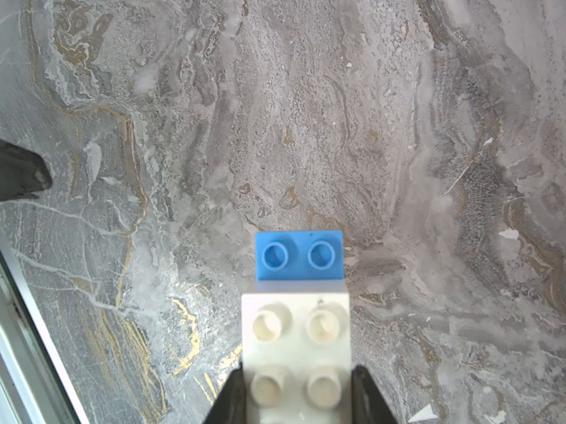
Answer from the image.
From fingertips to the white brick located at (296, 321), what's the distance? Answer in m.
Around 0.021 m.

